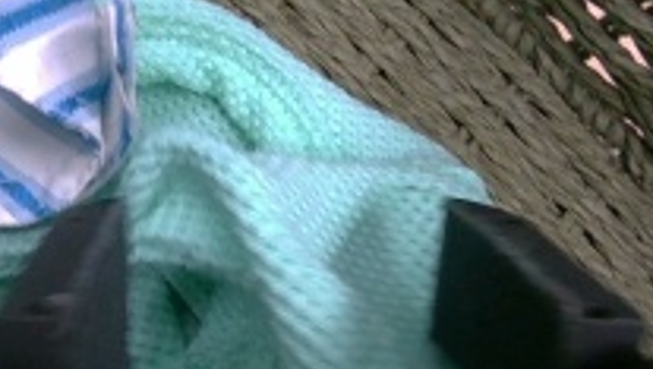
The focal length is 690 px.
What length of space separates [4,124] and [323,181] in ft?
0.164

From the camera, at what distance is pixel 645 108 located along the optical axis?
0.151 meters

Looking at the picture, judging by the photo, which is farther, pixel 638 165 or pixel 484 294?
pixel 638 165

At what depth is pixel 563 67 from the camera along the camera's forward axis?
0.521ft

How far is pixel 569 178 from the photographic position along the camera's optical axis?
158 millimetres

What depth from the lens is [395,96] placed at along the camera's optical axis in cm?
15.1

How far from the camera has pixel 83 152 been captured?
0.101 m

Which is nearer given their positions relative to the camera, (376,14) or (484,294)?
(484,294)

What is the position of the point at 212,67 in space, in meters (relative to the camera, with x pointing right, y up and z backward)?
(-0.019, 0.020, -0.115)

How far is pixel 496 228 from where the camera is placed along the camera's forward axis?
9.0 cm

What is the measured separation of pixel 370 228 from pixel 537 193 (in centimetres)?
6.1

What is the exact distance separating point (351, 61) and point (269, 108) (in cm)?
3.9

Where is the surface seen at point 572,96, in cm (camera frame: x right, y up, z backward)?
(5.3, 1.9, -16.0)

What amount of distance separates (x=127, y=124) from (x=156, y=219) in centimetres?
1.5

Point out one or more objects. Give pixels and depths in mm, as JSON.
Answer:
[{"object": "mint green cloth", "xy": [298, 187], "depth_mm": 107}]

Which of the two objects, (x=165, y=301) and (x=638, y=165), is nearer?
(x=165, y=301)

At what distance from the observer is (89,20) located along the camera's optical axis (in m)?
0.104

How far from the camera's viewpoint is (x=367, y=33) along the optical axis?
0.499ft
